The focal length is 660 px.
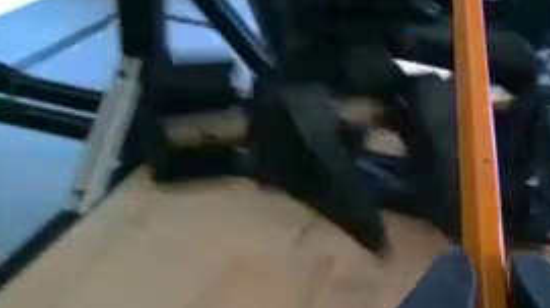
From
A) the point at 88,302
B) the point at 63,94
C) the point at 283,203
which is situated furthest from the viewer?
the point at 63,94

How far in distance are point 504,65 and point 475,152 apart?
0.639 ft

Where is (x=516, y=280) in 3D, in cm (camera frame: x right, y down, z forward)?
(3.3, 1.8, 8.7)

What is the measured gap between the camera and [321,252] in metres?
0.59

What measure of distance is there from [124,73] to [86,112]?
11.7cm

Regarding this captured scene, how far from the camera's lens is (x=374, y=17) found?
0.29 meters

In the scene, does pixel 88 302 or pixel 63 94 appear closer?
pixel 88 302

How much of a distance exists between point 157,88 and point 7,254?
194mm

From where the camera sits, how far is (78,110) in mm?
771

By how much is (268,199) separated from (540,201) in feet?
0.85

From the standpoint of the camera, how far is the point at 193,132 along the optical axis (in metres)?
0.67

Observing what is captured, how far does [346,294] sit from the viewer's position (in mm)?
542

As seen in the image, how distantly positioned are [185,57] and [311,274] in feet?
0.83

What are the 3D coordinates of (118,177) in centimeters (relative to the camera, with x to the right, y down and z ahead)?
(-14.5, 2.3, 68.7)

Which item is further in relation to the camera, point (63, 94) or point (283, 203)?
point (63, 94)

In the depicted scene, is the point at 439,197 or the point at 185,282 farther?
the point at 185,282

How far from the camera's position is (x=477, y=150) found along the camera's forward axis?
11.6cm

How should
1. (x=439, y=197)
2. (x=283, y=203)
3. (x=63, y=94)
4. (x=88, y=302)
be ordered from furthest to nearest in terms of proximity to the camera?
(x=63, y=94) > (x=283, y=203) > (x=88, y=302) > (x=439, y=197)

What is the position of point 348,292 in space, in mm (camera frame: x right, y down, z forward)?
(61, 114, 542)

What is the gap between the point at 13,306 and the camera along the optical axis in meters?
0.54

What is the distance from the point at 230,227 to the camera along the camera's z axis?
61.8 cm

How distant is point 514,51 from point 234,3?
0.35 m

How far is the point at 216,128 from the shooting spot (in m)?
0.68
